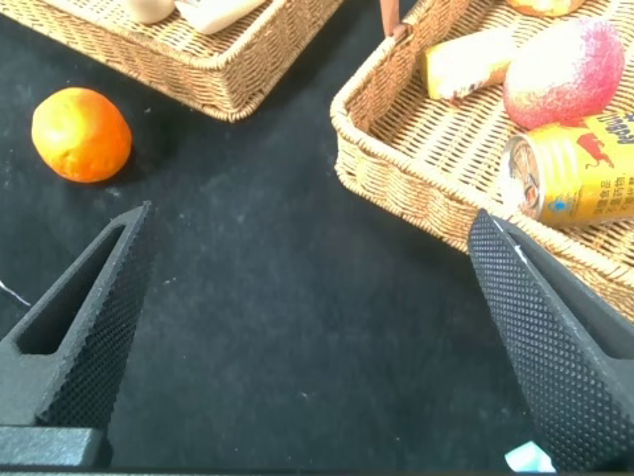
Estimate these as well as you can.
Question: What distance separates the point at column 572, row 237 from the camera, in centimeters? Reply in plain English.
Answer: In this image, the depth of the point at column 572, row 237 is roughly 29.8 cm.

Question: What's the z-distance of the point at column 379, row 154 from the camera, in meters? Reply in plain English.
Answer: The distance from the camera to the point at column 379, row 154 is 0.270 m.

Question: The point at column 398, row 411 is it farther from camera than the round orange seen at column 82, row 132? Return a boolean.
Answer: False

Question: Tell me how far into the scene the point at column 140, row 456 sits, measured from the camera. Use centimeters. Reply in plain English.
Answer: The range from the camera to the point at column 140, row 456 is 26.8 cm.

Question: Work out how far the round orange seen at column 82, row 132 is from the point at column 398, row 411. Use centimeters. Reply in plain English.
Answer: A string stretched from the round orange seen at column 82, row 132 to the point at column 398, row 411 would measure 29.8 cm.

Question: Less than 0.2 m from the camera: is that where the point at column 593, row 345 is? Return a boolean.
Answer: True

